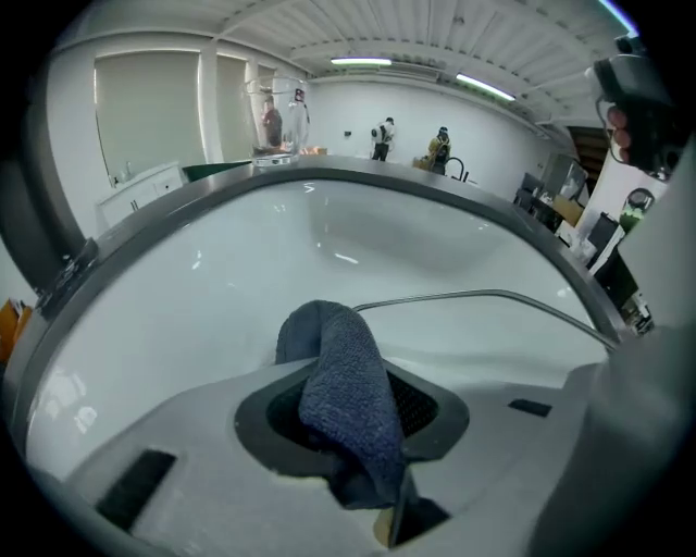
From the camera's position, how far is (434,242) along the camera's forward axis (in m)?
0.157

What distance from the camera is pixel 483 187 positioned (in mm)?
3020

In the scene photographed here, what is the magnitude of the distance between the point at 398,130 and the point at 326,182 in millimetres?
4434

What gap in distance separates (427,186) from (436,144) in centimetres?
364.6

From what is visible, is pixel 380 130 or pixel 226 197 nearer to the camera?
pixel 226 197

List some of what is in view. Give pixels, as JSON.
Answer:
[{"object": "dark blue cloth", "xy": [346, 398]}]

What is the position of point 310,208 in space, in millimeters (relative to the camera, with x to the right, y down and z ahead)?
(-37, -74, 165)

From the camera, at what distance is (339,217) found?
0.169m

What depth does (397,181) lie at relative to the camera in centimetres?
14.5

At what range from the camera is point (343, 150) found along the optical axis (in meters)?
3.729

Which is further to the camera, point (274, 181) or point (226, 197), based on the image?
point (274, 181)

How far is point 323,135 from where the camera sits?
3.543 m

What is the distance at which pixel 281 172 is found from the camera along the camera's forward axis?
0.485ft

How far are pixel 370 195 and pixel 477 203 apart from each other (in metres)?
0.110

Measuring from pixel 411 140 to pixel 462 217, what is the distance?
4.422 m

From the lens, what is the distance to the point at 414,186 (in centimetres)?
14.3

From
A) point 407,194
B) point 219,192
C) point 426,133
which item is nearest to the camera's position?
point 219,192

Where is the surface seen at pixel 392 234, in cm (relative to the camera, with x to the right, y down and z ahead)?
(4.9, -4.5, 16.5)
